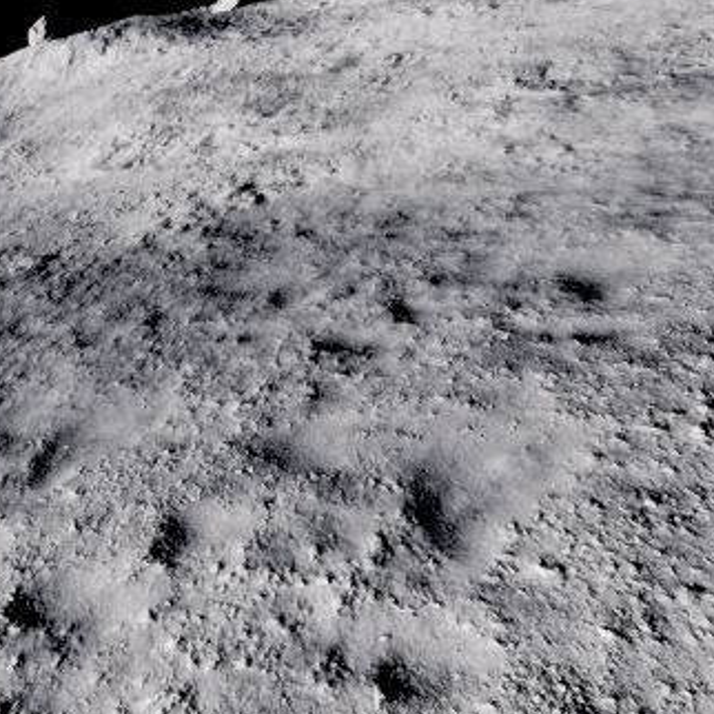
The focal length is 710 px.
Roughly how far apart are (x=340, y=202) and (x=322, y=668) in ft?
41.8

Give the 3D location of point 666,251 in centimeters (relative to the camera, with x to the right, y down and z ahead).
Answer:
(359, -120, 831)

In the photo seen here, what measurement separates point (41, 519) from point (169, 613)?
6.73 feet

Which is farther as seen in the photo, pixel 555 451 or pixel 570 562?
pixel 555 451

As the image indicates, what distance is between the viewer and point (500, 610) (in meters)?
3.76

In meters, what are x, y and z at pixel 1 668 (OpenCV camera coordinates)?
(-2.21, 1.95, 4.30)

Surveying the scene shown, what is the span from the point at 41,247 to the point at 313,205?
757cm

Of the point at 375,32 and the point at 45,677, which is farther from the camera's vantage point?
the point at 375,32

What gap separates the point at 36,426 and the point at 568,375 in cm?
556

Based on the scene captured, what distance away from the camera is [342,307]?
9.07 metres

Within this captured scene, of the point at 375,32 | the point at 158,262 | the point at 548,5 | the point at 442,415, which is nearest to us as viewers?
the point at 442,415

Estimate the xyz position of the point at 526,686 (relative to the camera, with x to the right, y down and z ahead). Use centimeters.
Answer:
(81, 158, 328)

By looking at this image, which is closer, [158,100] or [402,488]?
[402,488]

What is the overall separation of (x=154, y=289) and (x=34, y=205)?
54.2 feet

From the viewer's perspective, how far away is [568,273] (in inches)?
330

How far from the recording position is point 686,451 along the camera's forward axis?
4650 mm

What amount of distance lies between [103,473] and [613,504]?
4.35 meters

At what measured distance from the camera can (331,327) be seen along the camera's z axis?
27.8 feet

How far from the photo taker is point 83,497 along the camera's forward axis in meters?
6.01

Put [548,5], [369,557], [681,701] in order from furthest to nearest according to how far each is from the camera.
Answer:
[548,5], [369,557], [681,701]

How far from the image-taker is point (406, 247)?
36.3 ft

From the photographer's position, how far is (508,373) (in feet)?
20.7

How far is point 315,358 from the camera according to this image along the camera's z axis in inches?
302
